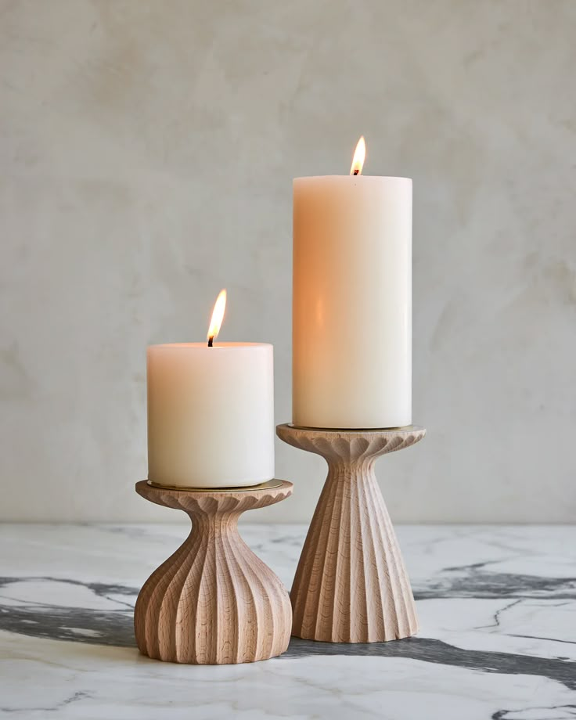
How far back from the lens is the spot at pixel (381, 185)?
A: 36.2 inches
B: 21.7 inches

A

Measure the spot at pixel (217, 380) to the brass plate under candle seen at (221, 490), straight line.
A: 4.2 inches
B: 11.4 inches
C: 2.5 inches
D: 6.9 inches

C

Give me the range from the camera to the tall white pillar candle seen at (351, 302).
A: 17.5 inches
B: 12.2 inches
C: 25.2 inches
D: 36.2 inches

D

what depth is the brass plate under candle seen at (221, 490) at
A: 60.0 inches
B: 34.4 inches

B

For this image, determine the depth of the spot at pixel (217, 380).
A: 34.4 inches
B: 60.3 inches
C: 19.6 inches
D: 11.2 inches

A

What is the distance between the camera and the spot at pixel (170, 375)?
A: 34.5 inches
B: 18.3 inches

A

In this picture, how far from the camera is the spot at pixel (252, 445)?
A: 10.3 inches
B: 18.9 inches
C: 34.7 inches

C

